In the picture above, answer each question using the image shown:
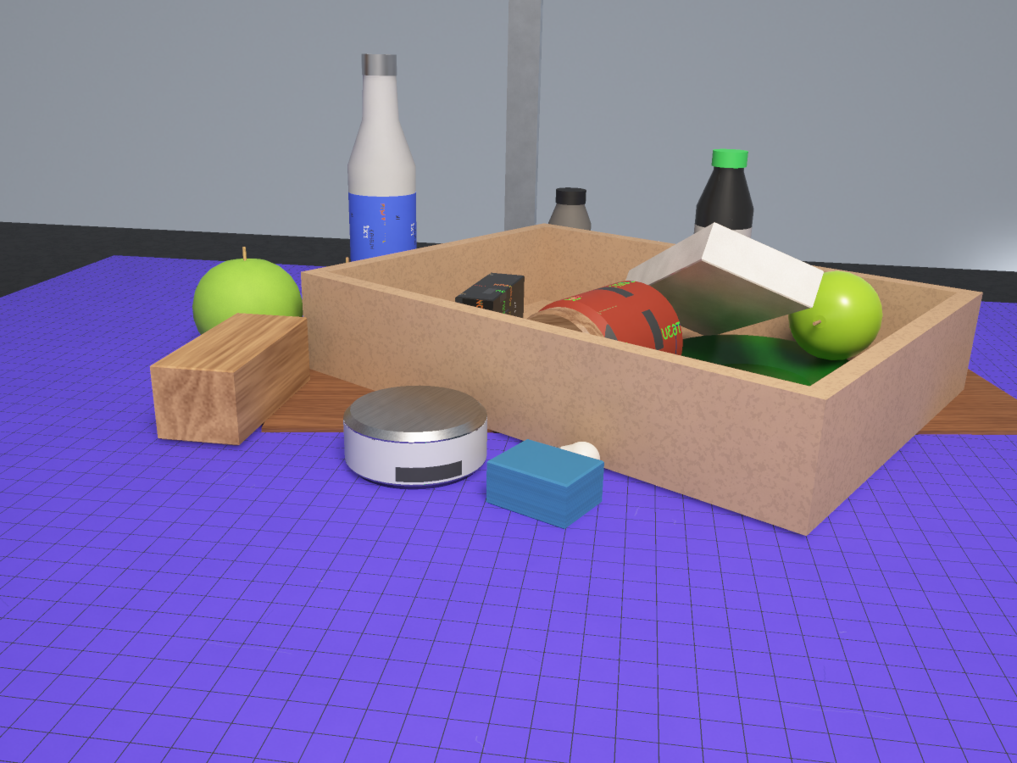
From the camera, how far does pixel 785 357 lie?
721mm

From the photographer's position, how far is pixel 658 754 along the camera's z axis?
0.330 metres

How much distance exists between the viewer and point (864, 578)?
445mm

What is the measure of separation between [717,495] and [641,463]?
1.93 inches

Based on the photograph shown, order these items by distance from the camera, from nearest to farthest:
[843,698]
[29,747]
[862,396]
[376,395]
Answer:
[29,747], [843,698], [862,396], [376,395]

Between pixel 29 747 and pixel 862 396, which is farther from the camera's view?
pixel 862 396

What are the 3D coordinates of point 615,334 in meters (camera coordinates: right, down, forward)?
(0.067, -0.030, 0.582)

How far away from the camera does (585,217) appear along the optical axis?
91.5 centimetres

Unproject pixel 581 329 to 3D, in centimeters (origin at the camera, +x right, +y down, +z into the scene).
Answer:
(4.5, -3.2, 57.3)

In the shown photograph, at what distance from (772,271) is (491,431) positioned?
210mm

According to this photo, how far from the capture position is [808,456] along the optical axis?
1.531 ft

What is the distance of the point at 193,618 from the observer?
15.85 inches

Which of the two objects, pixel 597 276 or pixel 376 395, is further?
pixel 597 276

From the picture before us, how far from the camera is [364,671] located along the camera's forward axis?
1.215 feet

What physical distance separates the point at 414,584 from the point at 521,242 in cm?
49.2

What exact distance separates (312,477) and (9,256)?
16.232 ft

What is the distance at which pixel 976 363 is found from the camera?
2.524 feet
